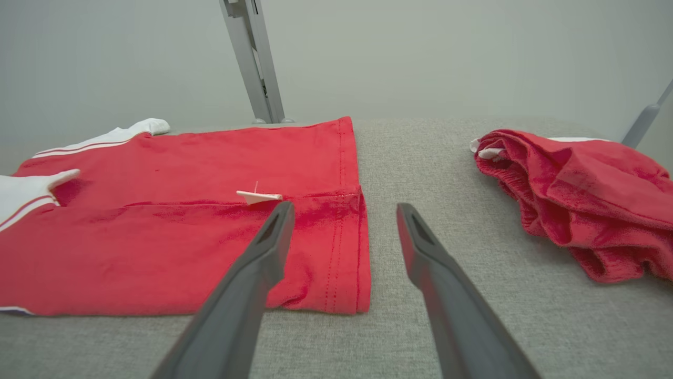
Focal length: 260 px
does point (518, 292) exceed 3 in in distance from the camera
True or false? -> true
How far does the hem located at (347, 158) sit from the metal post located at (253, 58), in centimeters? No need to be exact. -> ~45 cm
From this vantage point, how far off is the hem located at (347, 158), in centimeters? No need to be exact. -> I'd estimate 26 cm.
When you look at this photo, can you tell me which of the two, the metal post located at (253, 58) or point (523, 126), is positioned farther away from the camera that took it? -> I'd go with the metal post located at (253, 58).
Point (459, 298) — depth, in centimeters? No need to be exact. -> It's roughly 7 cm from the lens.
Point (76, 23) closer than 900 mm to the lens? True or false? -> true
